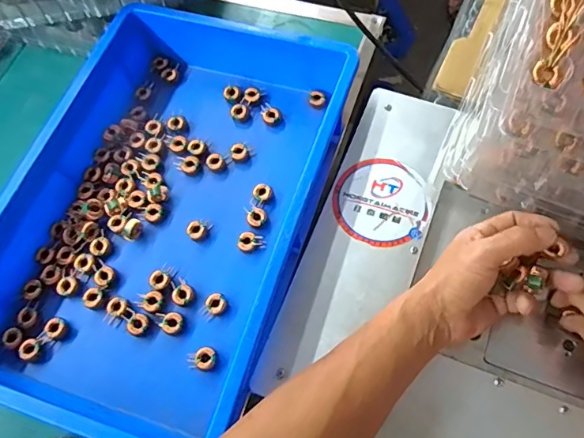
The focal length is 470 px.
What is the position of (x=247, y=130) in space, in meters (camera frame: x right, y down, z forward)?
(-0.051, -0.106, 0.568)

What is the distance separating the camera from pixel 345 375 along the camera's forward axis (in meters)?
0.361

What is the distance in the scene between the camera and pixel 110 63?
1.825 feet

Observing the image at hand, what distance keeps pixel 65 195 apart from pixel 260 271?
9.17 inches

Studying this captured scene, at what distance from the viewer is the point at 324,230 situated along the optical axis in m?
0.469

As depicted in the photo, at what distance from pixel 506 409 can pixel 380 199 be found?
21.9 centimetres

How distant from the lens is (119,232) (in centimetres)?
51.4

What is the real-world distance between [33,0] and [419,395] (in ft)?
2.147

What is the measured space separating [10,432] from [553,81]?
0.547 m

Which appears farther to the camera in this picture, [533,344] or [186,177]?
[186,177]

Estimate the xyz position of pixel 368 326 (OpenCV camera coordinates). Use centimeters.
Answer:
(6.4, 8.8, 38.6)

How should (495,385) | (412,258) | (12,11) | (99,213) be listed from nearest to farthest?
(495,385)
(412,258)
(99,213)
(12,11)

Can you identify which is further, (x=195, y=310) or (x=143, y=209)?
(x=143, y=209)

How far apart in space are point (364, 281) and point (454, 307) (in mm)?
90

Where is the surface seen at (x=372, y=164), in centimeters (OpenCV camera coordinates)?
(8.6, -5.7, 49.3)

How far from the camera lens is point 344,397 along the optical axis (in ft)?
1.158

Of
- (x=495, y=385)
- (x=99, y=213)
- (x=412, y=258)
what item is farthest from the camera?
(x=99, y=213)

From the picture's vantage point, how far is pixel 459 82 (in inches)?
20.80

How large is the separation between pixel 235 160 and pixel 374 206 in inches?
6.81

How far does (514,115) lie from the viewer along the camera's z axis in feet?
1.169

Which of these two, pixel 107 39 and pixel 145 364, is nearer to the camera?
pixel 145 364

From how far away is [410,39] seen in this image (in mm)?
1452

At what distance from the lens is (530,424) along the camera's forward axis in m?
0.391
